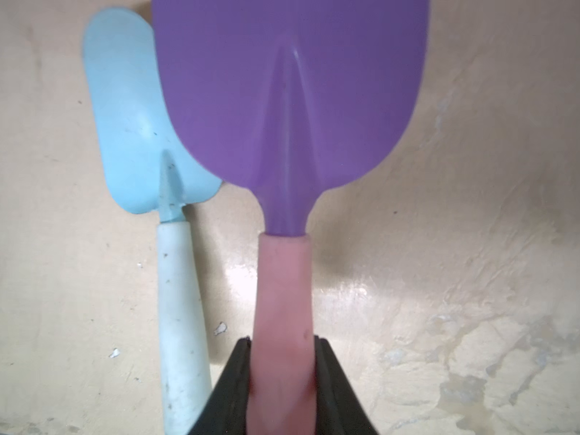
How far is pixel x=223, y=343 from me, looking through this camera?
Answer:
15.9 centimeters
Tell me how far it is between pixel x=223, y=343 and pixel x=340, y=236.
Answer:
9.9 centimeters
Let me know whether pixel x=46, y=242 is farther from the camera than 30 centimeters. True or false?
Answer:
false
Tell me the distance between the camera and pixel x=80, y=216.
Answer:
15.2 centimeters
what depth is pixel x=240, y=248 at
Answer:
14.6 centimeters
